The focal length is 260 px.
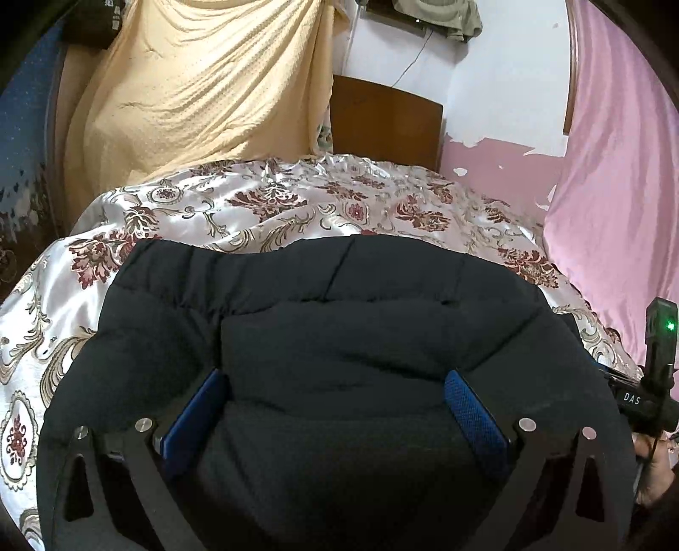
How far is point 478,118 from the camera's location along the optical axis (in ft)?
3.43

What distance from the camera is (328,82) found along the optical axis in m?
1.00

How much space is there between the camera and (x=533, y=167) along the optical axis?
80.1 cm

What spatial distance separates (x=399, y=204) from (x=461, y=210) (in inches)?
12.91

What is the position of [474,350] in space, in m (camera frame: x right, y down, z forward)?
(0.080, 0.032, 0.135)

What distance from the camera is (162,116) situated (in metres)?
0.59

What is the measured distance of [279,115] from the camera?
0.87m

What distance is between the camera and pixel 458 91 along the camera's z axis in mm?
1124

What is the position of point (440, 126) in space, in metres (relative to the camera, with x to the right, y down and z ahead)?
(0.647, -1.053, 1.279)

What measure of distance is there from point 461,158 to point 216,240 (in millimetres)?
1500

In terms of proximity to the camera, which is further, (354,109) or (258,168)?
(354,109)

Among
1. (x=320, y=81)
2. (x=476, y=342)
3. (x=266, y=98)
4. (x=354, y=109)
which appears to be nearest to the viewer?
(x=476, y=342)

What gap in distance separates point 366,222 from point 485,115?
1250 mm

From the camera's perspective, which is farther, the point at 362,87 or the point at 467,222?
the point at 362,87

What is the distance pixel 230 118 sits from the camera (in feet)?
2.38

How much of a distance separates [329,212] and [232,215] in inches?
6.78

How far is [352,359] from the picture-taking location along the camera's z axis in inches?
5.36
